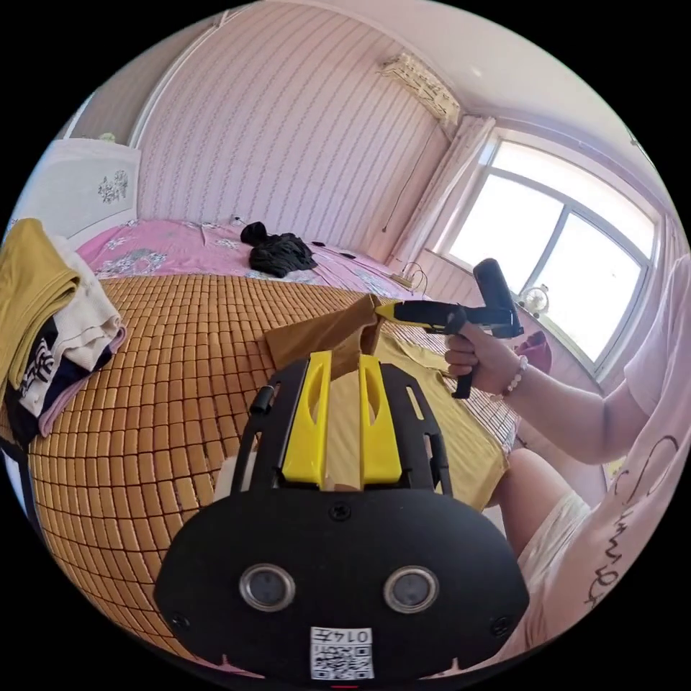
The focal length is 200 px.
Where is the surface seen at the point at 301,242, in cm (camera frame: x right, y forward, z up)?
(-25.5, 101.4, 60.9)

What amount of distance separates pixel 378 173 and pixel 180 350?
1.927 meters

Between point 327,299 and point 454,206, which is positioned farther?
point 454,206

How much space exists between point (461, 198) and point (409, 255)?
0.805m

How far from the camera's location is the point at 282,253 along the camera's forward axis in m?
0.693

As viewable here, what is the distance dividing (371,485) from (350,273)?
3.597 feet

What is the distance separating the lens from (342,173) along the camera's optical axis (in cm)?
121.8

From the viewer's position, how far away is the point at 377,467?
0.062m

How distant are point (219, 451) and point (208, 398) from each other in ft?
0.270

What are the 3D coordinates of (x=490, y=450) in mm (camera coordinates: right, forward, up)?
(327, 366, -225)

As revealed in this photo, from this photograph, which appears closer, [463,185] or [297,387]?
[297,387]

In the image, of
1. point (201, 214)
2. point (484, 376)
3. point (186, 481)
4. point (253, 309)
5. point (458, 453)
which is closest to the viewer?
point (186, 481)

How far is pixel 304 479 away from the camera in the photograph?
0.059m

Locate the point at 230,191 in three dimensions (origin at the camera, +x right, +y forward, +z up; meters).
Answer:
(-0.793, 0.971, 1.087)

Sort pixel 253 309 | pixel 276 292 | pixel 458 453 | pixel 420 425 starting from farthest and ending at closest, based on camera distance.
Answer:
pixel 276 292
pixel 253 309
pixel 458 453
pixel 420 425

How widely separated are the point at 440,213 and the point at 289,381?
2.237 meters

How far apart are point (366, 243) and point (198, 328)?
72.25 inches

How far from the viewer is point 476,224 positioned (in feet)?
5.003

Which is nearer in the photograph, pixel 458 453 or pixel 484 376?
pixel 484 376

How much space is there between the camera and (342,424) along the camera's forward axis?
0.966ft

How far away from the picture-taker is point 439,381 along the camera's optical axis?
20.15 inches

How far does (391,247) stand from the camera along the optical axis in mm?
1946

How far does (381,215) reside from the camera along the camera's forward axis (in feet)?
5.383
